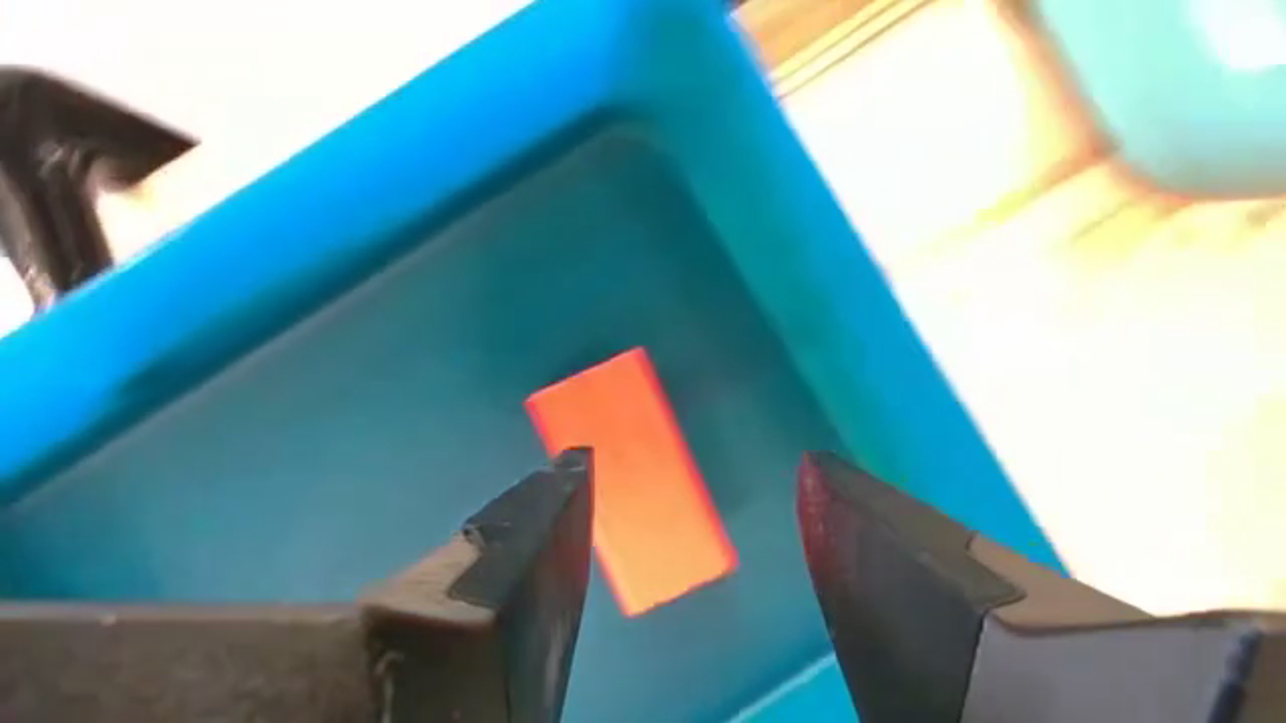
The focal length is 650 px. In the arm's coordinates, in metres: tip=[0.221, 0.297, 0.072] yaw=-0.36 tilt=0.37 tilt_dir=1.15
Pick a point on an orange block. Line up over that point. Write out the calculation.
Orange block: at (664, 543)
Going straight down, the gripper lands at: (685, 452)
Gap right in the image ≈ -0.005 m
Gap up in the image ≈ -0.022 m
Image right, in the arm's axes = (cos(yaw), sin(yaw)) = (cos(-0.36), sin(-0.36)) = (0.936, -0.352)
Image up, in the arm's axes = (-sin(yaw), cos(yaw)) = (0.352, 0.936)
Move = gap right * image right + gap up * image up = -0.005 * (0.936, -0.352) + (-0.022) * (0.352, 0.936) = (-0.012, -0.019) m
Goal = tip + move = (0.221, 0.297) + (-0.012, -0.019) = (0.209, 0.278) m
Length of the move = sqrt((-0.012)^2 + (-0.019)^2) = 0.022 m
Already lined up (within 0.02 m)? 0.022 >= 0.02, so no
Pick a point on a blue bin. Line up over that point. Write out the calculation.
Blue bin: at (565, 211)
Going straight down, the gripper lands at: (685, 452)
Gap right in the image ≈ -0.032 m
Gap up in the image ≈ 0.065 m
Image right, in the arm's axes = (cos(yaw), sin(yaw)) = (cos(-0.36), sin(-0.36)) = (0.936, -0.352)
Image up, in the arm's axes = (-sin(yaw), cos(yaw)) = (0.352, 0.936)
Move = gap right * image right + gap up * image up = -0.032 * (0.936, -0.352) + 0.065 * (0.352, 0.936) = (-0.007, 0.072) m
Goal = tip + move = (0.221, 0.297) + (-0.007, 0.072) = (0.214, 0.369) m
Length of the move = sqrt((-0.007)^2 + 0.072^2) = 0.072 m
Already lined up (within 0.02 m)? 0.072 >= 0.02, so no
